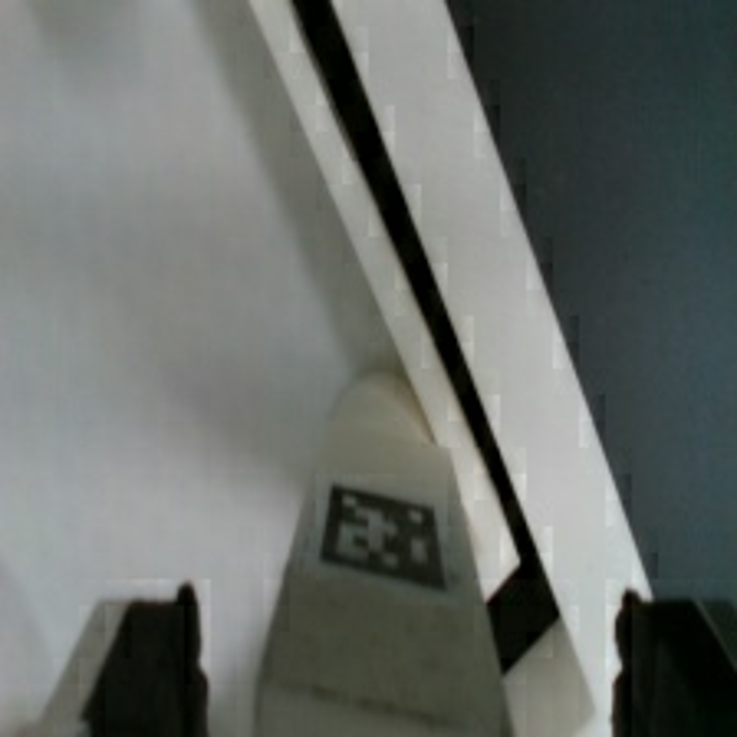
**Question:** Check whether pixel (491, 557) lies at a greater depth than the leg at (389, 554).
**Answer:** Yep

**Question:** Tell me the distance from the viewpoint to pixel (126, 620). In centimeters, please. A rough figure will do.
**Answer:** Maybe 8 centimeters.

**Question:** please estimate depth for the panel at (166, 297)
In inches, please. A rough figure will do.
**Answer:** Its depth is about 6 inches.

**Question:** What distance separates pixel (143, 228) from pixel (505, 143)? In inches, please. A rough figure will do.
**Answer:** The distance is about 4 inches.

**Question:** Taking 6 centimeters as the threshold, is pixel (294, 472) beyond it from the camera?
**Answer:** Yep

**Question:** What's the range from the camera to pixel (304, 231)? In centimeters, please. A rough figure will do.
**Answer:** Approximately 14 centimeters.

